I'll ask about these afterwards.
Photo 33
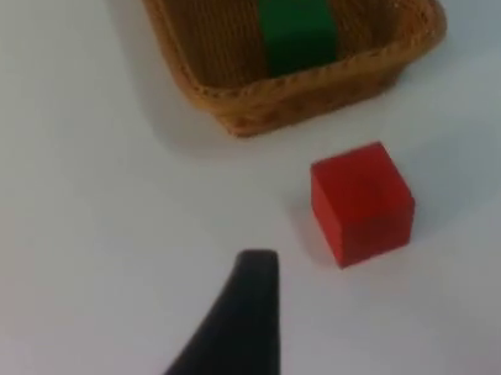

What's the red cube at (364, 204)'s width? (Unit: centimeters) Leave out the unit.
6.4
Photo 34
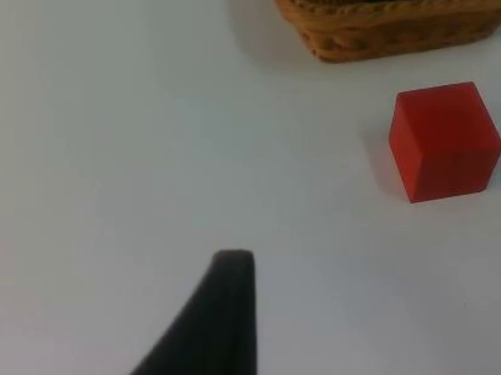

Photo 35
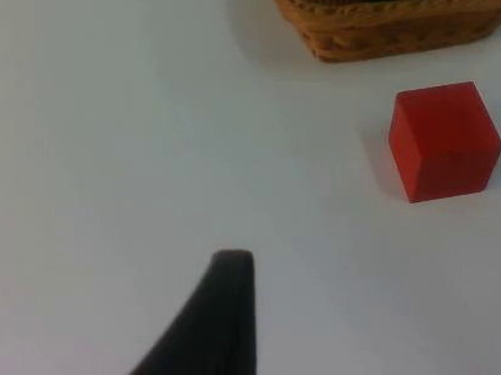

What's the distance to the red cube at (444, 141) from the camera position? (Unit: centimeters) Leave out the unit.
43.2
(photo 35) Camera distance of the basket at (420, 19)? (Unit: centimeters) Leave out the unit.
48.3
